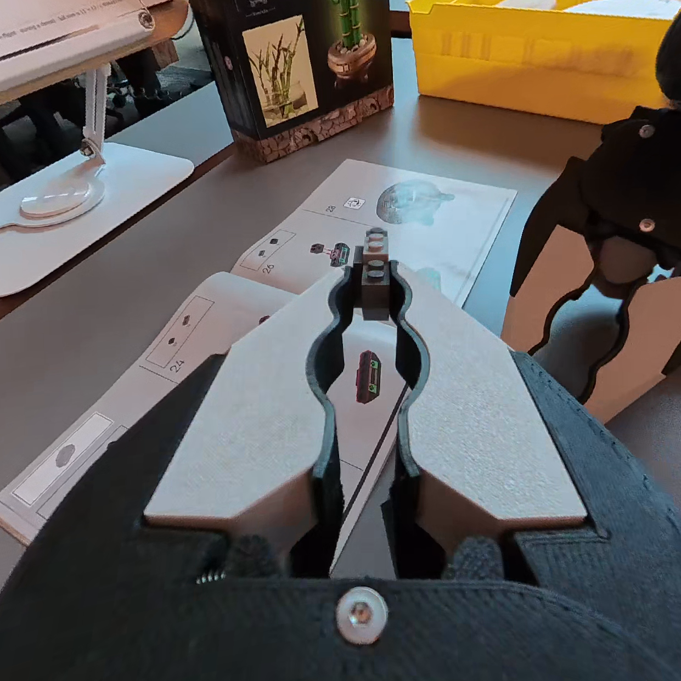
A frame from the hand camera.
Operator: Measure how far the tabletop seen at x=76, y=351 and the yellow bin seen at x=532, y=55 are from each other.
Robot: They're about 19.4 inches apart.
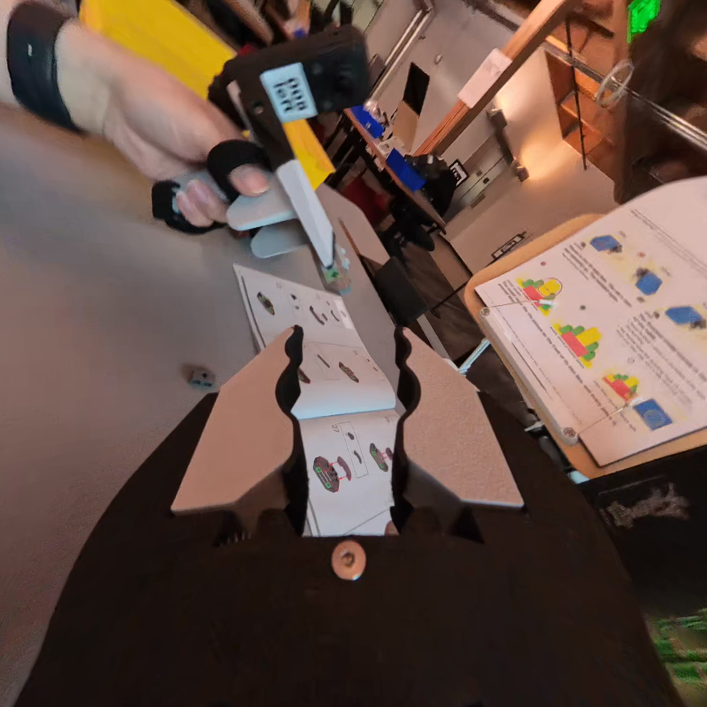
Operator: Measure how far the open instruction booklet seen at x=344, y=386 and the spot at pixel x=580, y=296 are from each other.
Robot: They're about 14.1 inches apart.
